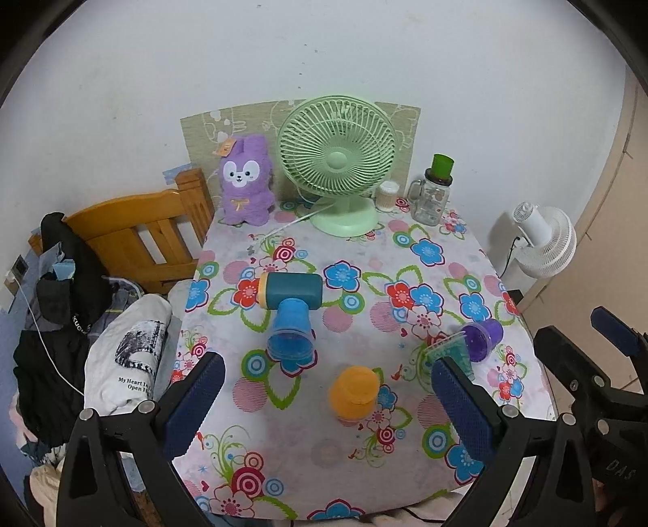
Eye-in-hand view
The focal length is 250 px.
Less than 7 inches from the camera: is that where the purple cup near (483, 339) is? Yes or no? No.
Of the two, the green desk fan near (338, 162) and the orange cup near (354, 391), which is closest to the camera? It's the orange cup.
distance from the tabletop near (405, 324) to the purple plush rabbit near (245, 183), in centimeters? About 46.1 centimeters.
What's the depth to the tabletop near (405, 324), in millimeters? The camera is 435 millimeters from the tabletop near (405, 324).
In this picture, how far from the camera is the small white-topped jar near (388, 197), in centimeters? Close to 61.6 centimeters.
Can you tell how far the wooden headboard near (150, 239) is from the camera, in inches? About 26.9 inches from the camera.
